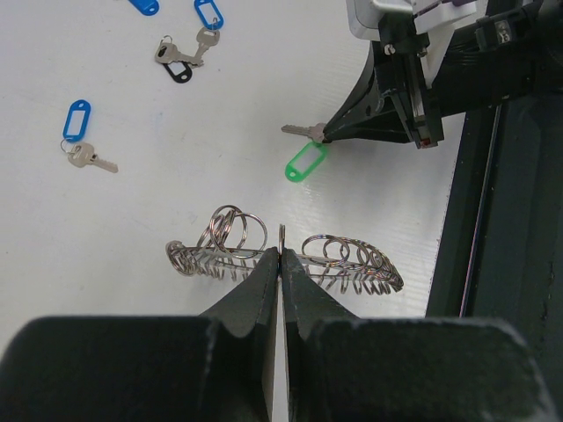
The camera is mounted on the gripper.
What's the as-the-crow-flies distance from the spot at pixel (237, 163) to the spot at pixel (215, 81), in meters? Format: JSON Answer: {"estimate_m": 0.096}
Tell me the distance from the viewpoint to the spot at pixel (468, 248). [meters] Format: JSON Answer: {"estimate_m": 0.320}
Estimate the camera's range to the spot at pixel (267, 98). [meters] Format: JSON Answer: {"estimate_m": 0.355}
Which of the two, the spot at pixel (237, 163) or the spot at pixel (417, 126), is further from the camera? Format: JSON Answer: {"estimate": "spot at pixel (237, 163)"}
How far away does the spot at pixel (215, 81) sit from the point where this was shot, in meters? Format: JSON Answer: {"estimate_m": 0.361}
